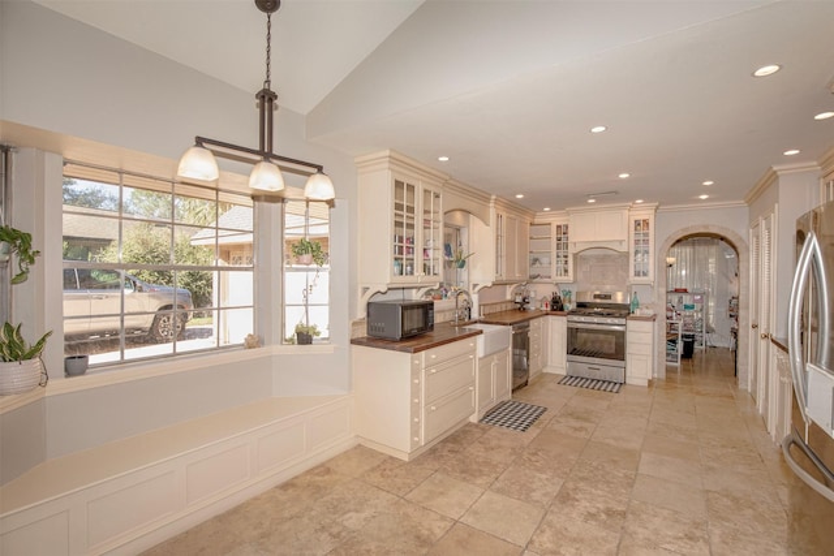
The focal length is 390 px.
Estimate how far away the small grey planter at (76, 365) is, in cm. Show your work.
Edges: (64, 365), (88, 365)
Real size ≈ 15.4 cm
Size in the image = 88 - 64 = 24 px
Depth = focal length * real size / size in the image = 390 * 15.4 / 24 = 250.2 cm
